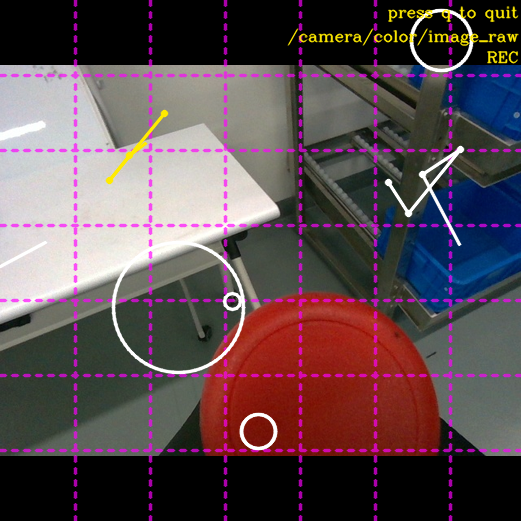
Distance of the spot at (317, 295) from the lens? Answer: 0.074 m.
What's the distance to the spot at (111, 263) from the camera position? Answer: 0.560 m.
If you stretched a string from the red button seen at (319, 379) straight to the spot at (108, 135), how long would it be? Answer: 0.989 m.
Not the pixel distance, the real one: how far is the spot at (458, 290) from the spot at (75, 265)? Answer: 0.927 m.
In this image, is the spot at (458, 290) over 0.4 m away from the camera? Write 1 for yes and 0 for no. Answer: 1
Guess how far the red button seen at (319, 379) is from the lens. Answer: 0.071 m.
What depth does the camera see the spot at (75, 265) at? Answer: 0.567 m.
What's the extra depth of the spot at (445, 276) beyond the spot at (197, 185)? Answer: 0.192 m.
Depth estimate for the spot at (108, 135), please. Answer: 0.871 m.
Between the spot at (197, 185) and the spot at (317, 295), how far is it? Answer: 0.674 m.
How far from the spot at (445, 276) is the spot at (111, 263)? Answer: 0.820 m.
